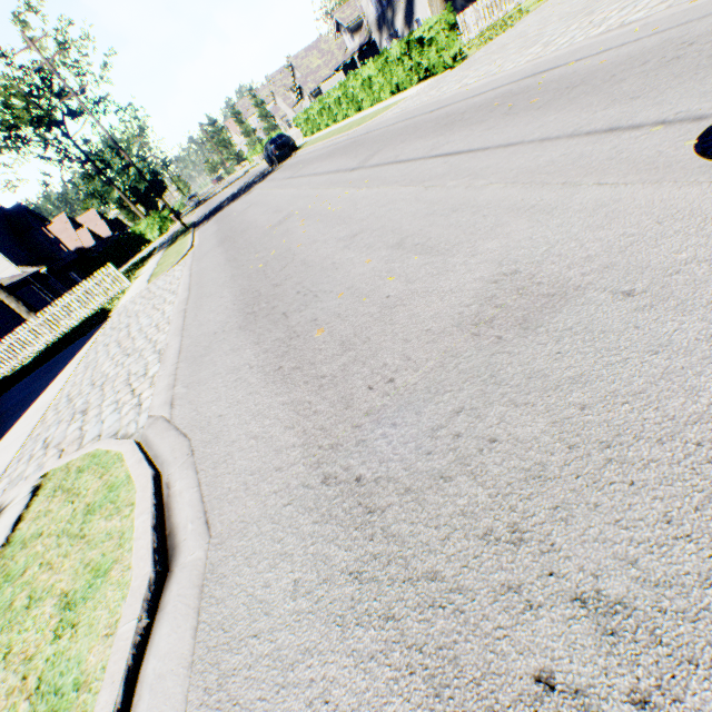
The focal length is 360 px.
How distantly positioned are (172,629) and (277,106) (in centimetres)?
7795

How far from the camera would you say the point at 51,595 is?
8.50 feet

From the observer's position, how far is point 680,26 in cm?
466

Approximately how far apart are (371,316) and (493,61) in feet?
35.5

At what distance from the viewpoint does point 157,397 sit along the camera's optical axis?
4.62 meters

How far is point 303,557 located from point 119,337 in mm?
8987

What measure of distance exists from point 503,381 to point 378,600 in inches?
50.4

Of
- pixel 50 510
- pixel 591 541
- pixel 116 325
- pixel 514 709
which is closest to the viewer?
pixel 514 709

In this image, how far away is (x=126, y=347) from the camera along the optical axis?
24.6 feet

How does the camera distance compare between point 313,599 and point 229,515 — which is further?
point 229,515

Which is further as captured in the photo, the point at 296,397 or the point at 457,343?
the point at 296,397

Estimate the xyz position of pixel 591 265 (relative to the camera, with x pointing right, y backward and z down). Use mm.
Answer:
(1557, -2355, -600)

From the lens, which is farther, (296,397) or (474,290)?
(296,397)

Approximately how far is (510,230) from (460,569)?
9.16ft

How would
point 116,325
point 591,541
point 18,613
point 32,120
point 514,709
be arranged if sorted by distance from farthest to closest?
point 32,120
point 116,325
point 18,613
point 591,541
point 514,709

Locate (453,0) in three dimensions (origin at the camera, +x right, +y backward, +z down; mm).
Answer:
(6486, -23719, -23682)

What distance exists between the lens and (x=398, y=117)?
471 inches

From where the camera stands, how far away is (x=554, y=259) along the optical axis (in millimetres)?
2586

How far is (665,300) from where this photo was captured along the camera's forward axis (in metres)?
1.88

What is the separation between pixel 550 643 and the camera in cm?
117

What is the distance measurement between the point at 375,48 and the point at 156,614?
44.9 meters

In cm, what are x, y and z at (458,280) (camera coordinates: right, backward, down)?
(87, -302, -64)

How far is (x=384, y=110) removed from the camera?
15.1 m
